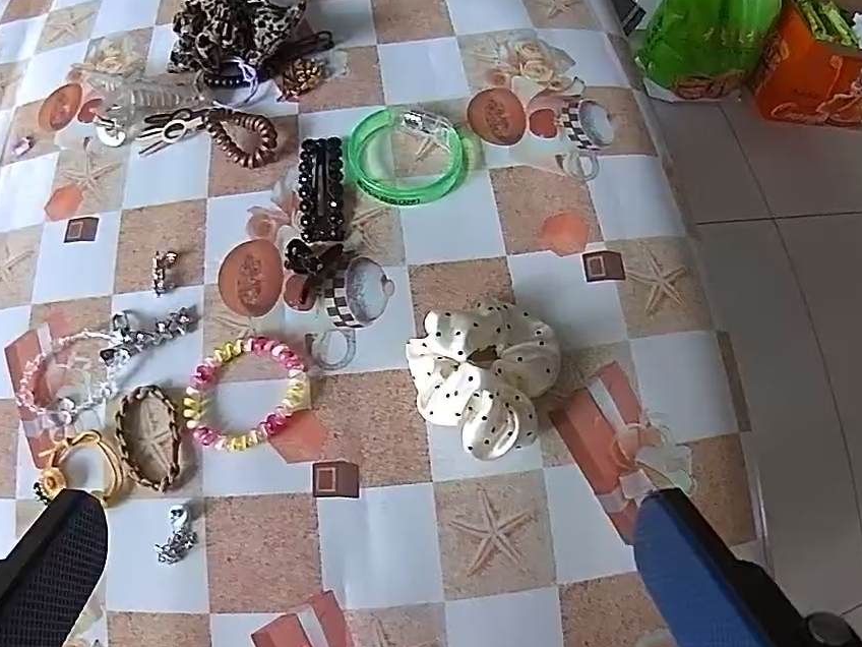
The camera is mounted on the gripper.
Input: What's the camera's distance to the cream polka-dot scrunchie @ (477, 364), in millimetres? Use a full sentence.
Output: Judging by eye, the cream polka-dot scrunchie @ (477, 364) is 324 mm from the camera.
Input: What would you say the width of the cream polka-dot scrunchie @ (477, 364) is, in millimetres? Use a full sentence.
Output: The span of the cream polka-dot scrunchie @ (477, 364) from edge to edge is 79 mm.
